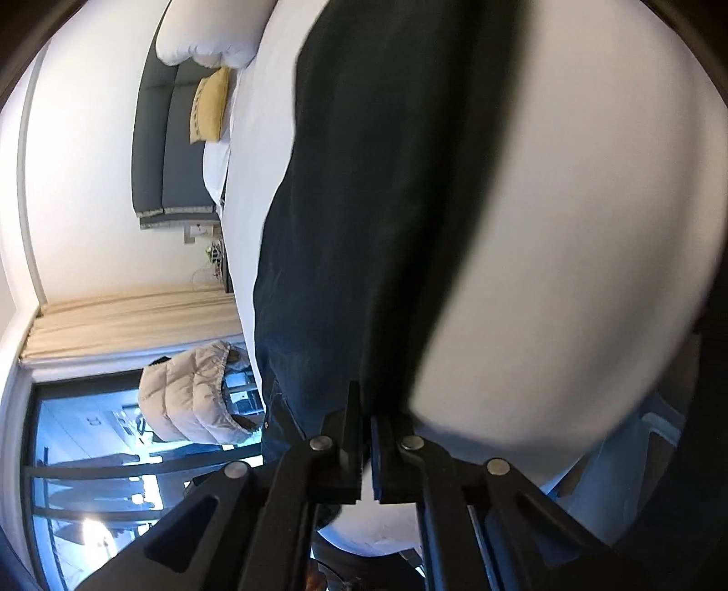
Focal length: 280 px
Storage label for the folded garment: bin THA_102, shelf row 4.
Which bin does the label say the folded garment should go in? The folded garment should go in bin THA_102.
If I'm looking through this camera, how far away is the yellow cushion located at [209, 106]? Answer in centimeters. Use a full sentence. Looking through the camera, the yellow cushion located at [209, 106] is about 88.6 cm away.
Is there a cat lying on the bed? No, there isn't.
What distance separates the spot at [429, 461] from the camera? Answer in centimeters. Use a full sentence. Relative to the camera, the spot at [429, 461] sits at a depth of 7.0 cm.
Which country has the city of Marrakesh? Marrakesh is in Morocco.
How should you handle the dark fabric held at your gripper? Keep a gentle, steady grip and move slowly so the cloth doesn't snag or stretch.
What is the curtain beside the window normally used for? Blocking light and giving privacy
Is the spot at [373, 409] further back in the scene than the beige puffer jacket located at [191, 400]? Nope.
